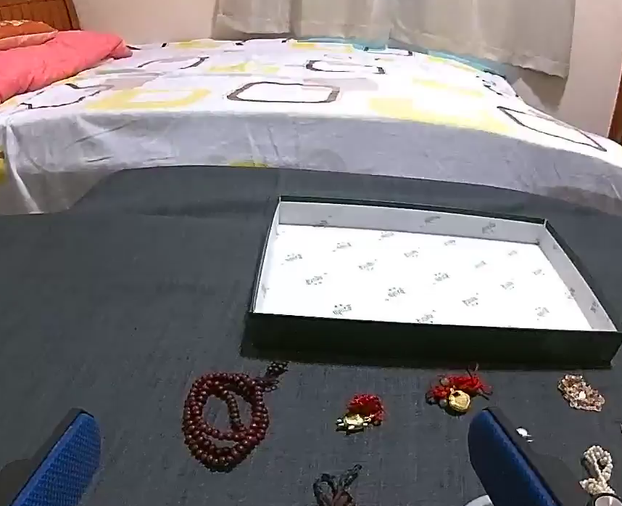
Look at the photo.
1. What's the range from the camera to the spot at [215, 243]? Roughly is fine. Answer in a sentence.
The spot at [215, 243] sits 47 cm from the camera.
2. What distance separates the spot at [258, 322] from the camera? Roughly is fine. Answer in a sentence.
In this image, the depth of the spot at [258, 322] is roughly 33 cm.
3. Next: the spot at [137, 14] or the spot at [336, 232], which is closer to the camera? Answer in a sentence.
Looking at the spot at [137, 14] and the spot at [336, 232], the camera sits closer to the spot at [336, 232].
